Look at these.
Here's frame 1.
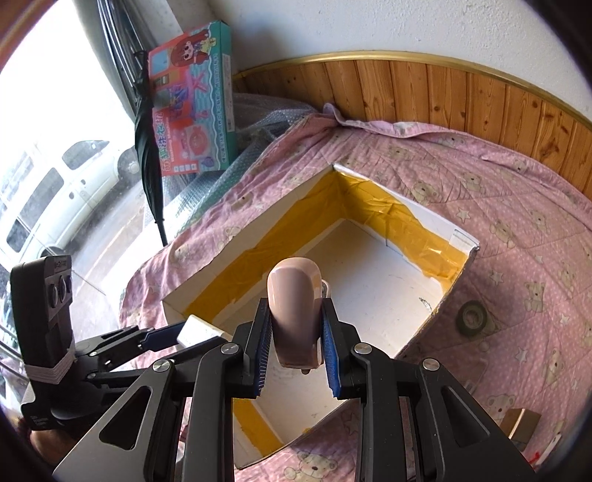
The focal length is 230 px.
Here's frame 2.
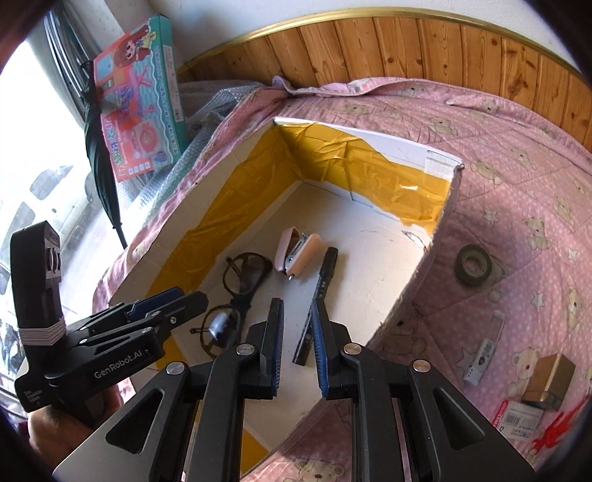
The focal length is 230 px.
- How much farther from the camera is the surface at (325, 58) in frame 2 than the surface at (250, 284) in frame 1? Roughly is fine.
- 7 centimeters.
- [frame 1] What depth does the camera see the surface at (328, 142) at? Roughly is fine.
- 54 centimeters.
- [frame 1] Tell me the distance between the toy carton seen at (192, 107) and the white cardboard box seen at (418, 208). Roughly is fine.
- 64 centimeters.
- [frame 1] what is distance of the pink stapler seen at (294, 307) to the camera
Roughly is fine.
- 10 centimeters.
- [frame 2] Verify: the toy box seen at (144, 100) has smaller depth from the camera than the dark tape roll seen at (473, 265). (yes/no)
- No.
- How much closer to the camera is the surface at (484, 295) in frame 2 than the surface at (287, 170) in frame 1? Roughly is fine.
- 35 centimeters.
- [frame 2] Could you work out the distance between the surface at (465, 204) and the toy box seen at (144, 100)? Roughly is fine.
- 75 centimeters.
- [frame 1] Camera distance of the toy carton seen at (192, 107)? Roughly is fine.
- 53 centimeters.
